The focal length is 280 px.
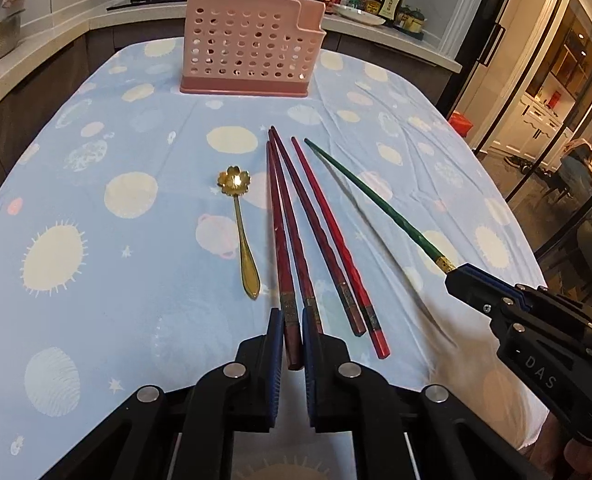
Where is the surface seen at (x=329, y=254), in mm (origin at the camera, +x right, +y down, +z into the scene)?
(26, 11, 217)

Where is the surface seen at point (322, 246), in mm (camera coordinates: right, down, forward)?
(20, 5, 220)

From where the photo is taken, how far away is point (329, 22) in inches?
26.53

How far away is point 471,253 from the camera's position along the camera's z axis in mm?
264

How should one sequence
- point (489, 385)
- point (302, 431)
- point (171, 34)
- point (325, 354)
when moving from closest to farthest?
point (325, 354)
point (302, 431)
point (489, 385)
point (171, 34)

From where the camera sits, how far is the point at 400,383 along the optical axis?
16.8cm

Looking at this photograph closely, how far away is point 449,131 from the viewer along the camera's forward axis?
45.3 cm

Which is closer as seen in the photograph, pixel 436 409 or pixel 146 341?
pixel 436 409

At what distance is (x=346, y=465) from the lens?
0.13 metres

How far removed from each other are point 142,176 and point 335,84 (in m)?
0.37

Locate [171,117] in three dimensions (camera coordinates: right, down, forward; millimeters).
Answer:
(-143, -140, 281)

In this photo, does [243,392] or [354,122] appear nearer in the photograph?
[243,392]

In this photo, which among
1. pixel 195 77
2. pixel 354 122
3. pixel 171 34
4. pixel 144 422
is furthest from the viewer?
pixel 171 34

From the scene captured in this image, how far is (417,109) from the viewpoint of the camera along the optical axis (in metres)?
0.48

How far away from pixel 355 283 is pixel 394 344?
0.05 meters

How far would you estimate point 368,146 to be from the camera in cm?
33.2

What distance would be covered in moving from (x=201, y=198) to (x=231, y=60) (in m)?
0.21

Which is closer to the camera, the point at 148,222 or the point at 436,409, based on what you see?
the point at 436,409

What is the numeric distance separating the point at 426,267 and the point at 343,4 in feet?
4.45

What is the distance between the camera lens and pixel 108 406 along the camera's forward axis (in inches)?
4.60

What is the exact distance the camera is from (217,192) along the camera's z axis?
230 millimetres

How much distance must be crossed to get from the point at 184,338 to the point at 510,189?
294.6cm

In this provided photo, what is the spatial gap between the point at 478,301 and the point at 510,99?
1074mm
